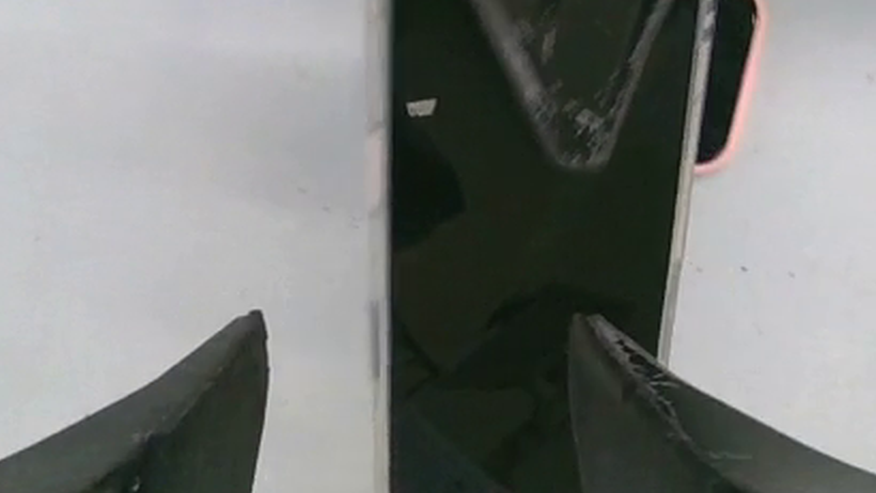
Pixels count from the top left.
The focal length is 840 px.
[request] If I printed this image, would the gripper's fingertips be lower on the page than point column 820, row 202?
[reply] Yes.
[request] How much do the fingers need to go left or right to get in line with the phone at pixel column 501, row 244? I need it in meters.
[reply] Roughly 0.019 m right.
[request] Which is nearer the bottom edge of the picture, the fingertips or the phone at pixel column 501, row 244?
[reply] The fingertips are closer to the bottom edge than the phone at pixel column 501, row 244.
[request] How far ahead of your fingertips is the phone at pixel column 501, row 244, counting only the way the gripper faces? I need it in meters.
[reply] About 0.035 m along the axis.
